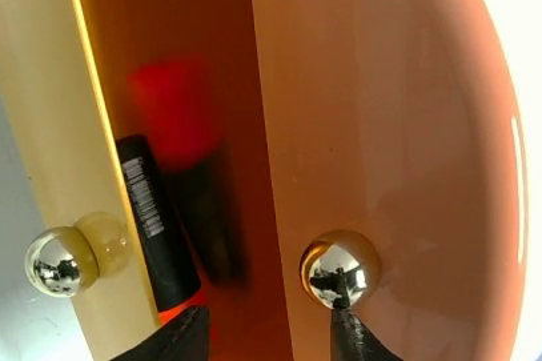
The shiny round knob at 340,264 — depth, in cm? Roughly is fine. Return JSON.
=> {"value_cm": 14}
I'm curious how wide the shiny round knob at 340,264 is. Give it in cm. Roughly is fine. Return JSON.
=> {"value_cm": 2}
